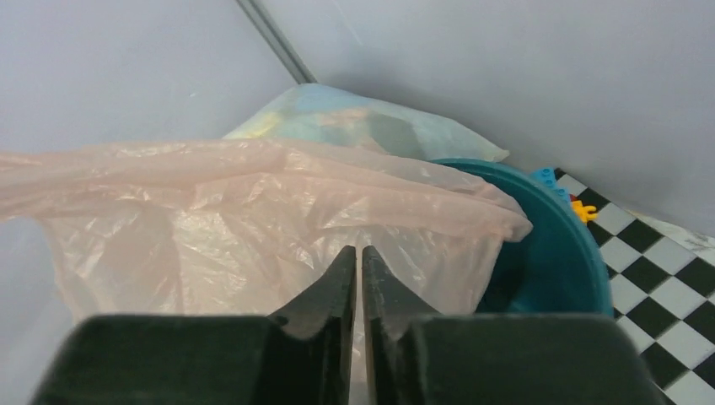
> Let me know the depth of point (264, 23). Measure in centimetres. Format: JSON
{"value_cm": 68.4}
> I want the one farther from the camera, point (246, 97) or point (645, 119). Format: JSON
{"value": "point (246, 97)"}
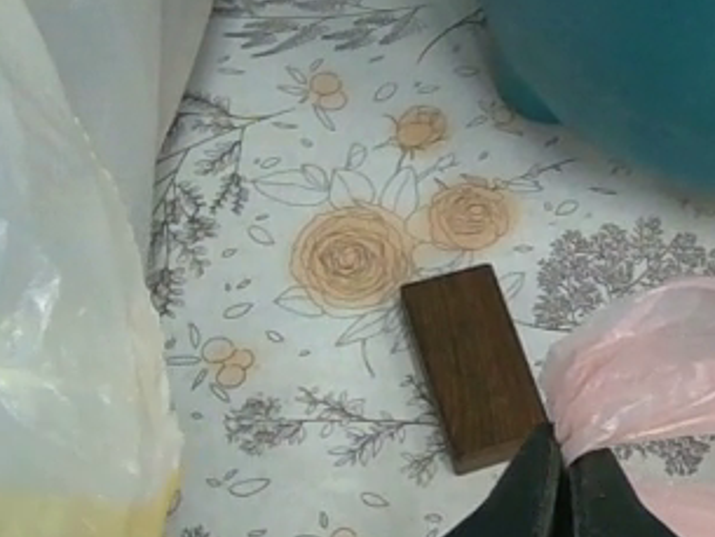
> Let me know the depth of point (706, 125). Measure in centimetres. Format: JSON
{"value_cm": 27.4}
